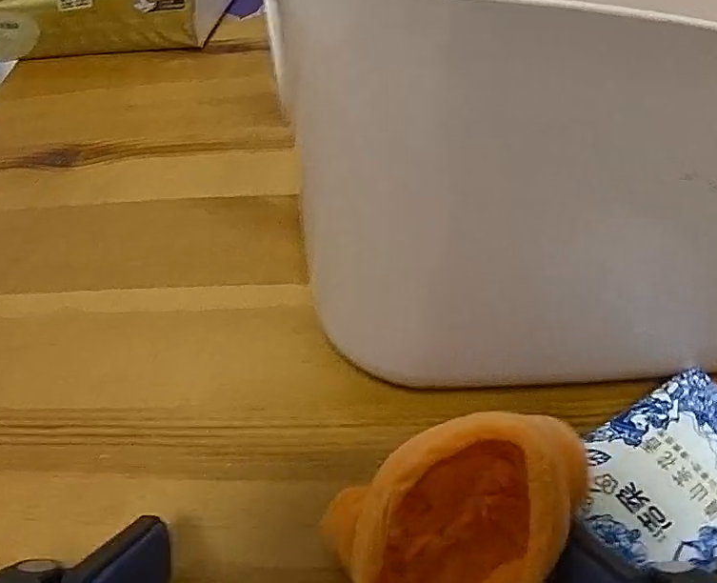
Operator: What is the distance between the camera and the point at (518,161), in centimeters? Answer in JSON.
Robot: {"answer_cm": 13.0}
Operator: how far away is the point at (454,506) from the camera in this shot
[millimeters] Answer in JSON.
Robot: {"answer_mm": 135}
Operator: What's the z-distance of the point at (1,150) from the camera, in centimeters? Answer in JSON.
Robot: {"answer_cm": 29.5}
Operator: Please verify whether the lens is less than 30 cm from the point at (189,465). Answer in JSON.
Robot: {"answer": true}
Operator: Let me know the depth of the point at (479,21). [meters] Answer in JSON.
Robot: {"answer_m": 0.108}
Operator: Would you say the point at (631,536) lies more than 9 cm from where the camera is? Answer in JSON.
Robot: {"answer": true}
